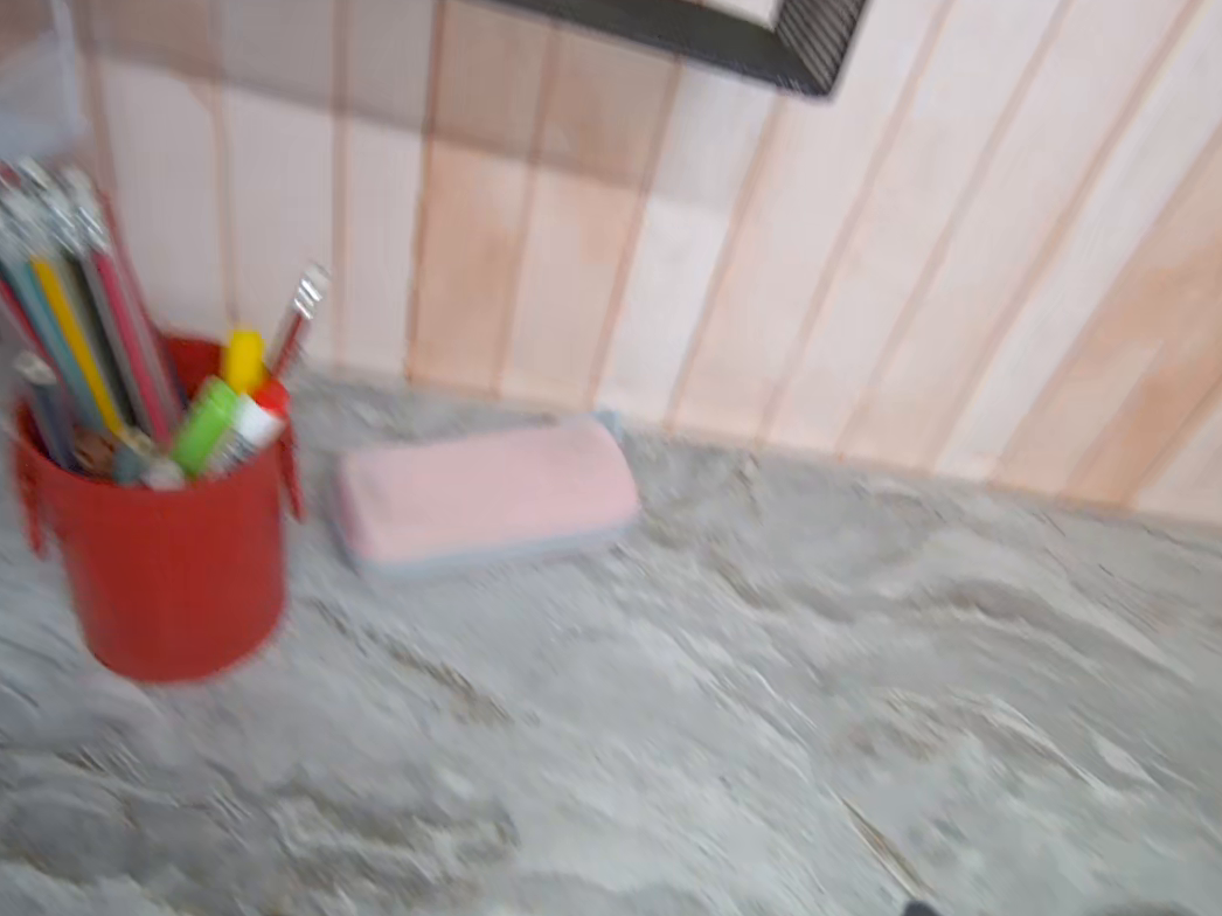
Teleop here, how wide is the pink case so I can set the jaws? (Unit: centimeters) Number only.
7
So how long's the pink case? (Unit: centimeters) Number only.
16
